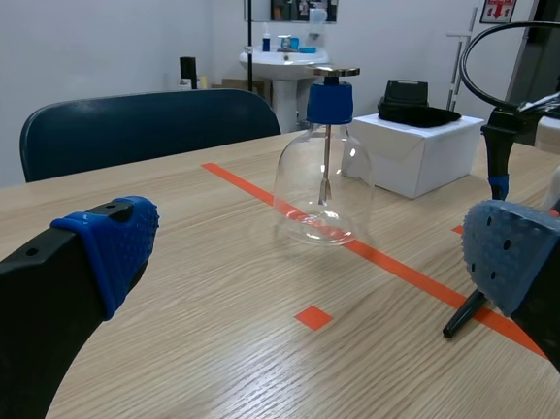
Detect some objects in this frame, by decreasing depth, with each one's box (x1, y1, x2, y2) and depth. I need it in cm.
- black plastic device: [379, 81, 429, 112], 237.7 cm
- white sink: [240, 48, 329, 133], 235.5 cm
- dark blue chair: [20, 89, 280, 182], 52.8 cm
- white box: [343, 114, 483, 198], 44.9 cm
- glass bottle: [274, 65, 375, 244], 33.4 cm

